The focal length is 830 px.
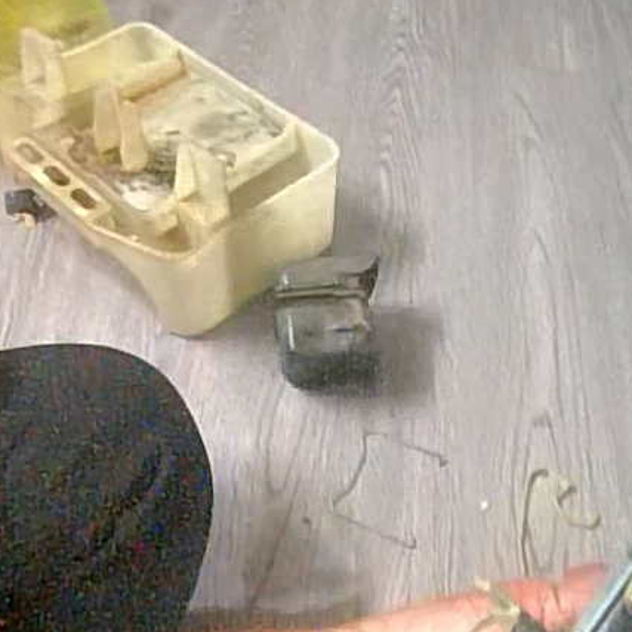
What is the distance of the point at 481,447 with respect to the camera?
0.526m

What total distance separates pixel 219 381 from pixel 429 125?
0.329m

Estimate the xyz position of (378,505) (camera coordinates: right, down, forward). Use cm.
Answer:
(3.7, 11.4, 49.6)

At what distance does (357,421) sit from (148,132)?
0.860ft

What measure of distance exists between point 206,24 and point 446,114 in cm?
27.6

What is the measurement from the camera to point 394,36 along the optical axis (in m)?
0.828

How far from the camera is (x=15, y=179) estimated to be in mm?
641

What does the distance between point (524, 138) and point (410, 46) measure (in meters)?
0.179

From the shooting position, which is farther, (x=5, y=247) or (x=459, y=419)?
(x=5, y=247)

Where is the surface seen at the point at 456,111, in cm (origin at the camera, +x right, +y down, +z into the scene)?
(12.7, -18.5, 75.4)

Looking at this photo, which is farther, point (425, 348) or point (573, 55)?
point (573, 55)

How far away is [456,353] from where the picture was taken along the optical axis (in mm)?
569

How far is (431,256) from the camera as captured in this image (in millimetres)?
618

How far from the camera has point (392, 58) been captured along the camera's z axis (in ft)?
2.675

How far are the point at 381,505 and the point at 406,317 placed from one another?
14.5 centimetres

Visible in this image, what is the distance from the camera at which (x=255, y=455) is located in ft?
1.674

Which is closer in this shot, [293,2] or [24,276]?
[24,276]

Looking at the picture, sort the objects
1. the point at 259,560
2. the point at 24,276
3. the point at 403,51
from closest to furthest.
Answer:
the point at 259,560
the point at 24,276
the point at 403,51

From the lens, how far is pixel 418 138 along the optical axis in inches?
28.29

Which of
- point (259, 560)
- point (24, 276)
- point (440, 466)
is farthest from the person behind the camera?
point (24, 276)

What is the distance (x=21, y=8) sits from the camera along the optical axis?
673mm

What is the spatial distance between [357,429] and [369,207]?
0.643 ft

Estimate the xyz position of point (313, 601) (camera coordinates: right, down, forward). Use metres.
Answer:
(-0.002, 0.156, 0.451)
